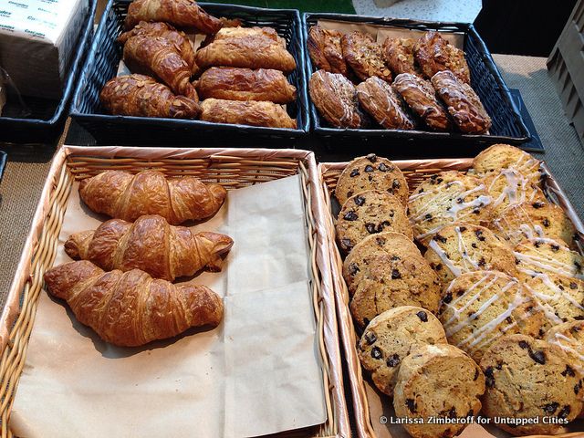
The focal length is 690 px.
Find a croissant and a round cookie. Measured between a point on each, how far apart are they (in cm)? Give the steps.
Croissant: pixel (132, 302), depth ~ 68.1 cm
Round cookie: pixel (487, 310), depth ~ 68.1 cm
Difference in the image plane ~ 35.1 cm
Depth difference = 68.1 - 68.1 = 0.0 cm
Distance = sqrt(difference in the image plane**2 + depth difference**2) = sqrt(35.1**2 + 0.0**2) = 35.1 cm
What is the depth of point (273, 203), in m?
0.79
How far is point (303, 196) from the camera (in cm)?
77.6
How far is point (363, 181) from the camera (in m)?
0.78
